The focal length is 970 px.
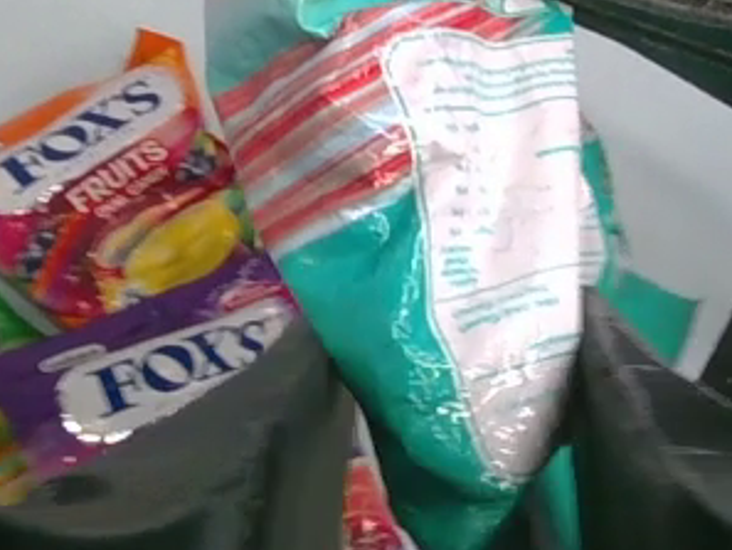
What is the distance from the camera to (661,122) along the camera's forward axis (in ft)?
1.796

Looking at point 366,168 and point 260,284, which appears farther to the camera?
point 260,284

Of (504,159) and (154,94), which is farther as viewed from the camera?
(154,94)

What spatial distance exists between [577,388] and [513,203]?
2.5 centimetres

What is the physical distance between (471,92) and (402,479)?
5.1 cm

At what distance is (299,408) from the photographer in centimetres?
10.2

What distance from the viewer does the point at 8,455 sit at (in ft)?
1.285

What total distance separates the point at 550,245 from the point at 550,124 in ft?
0.059

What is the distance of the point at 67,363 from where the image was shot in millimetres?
392

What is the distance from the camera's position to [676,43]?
0.153m

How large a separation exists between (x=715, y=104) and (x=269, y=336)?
1.034 ft

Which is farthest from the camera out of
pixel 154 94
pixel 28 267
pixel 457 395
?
pixel 154 94

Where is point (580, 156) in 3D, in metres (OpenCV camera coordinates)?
(0.031, -0.017, 0.134)

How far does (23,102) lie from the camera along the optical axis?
47.9 cm

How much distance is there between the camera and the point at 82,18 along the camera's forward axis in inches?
19.81

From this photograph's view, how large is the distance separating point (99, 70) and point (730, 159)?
35.4 centimetres

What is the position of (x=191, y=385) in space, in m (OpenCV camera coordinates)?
(-0.068, 0.043, 0.394)

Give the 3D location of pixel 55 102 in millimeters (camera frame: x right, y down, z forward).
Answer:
(-141, -80, 453)

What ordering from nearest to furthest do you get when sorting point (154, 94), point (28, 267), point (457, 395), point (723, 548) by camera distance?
point (723, 548), point (457, 395), point (28, 267), point (154, 94)

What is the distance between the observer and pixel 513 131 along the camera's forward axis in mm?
128

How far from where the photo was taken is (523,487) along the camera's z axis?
11.9 cm

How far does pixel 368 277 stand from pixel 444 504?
0.100 ft
